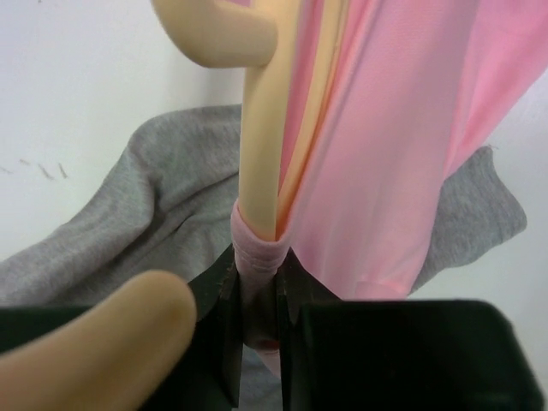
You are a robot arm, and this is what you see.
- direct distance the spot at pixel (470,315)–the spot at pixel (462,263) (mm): 229
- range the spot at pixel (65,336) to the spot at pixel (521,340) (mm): 317
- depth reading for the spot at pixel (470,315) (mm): 33
